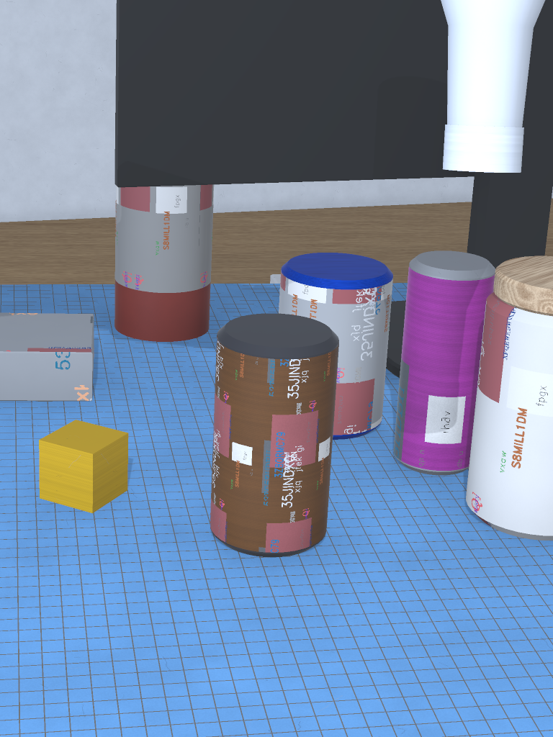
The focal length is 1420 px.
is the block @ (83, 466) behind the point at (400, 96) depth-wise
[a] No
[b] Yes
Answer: a
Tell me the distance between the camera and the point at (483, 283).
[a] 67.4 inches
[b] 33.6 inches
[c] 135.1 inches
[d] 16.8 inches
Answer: b
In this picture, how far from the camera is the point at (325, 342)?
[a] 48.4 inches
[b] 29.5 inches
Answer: b
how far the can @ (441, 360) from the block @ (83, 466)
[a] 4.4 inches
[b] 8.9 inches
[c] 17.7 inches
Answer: b
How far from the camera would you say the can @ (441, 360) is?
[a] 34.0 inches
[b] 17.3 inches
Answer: a
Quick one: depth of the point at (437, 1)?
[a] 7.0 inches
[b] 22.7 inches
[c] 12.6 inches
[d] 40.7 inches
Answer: d
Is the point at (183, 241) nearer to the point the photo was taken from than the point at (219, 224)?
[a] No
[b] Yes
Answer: b
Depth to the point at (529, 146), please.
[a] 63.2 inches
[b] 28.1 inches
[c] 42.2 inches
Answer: c
